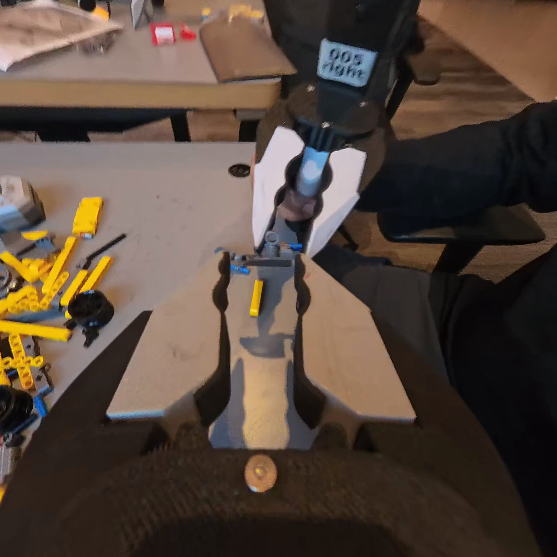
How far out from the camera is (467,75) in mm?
2587

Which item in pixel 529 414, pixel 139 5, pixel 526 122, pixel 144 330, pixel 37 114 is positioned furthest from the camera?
pixel 139 5

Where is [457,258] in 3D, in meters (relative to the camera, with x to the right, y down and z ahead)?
(0.307, -0.035, 0.497)

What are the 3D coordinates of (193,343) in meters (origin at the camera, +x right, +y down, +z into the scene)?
(-0.025, 0.019, 0.080)

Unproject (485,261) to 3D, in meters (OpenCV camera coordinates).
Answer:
(0.914, -0.073, 1.283)

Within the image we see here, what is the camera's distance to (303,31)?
2.323 feet

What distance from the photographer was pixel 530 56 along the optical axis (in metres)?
2.906

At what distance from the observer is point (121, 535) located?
41mm

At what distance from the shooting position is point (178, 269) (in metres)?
0.283

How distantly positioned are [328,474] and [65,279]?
30.2 cm

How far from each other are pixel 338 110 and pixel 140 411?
0.236m

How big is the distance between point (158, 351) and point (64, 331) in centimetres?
21.3

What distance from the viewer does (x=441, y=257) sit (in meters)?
0.525

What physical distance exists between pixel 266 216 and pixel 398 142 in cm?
25.7

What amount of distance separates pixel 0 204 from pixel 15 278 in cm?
8.8

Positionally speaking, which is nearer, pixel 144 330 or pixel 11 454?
pixel 144 330

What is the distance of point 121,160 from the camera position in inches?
15.19

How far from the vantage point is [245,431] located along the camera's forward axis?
20.3 cm

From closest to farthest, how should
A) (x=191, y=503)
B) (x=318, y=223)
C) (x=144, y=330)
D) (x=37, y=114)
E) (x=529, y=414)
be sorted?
(x=191, y=503)
(x=144, y=330)
(x=318, y=223)
(x=529, y=414)
(x=37, y=114)

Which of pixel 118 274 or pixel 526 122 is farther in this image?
pixel 526 122

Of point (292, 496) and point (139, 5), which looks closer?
point (292, 496)

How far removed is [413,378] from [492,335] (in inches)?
11.35

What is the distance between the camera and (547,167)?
32.3cm
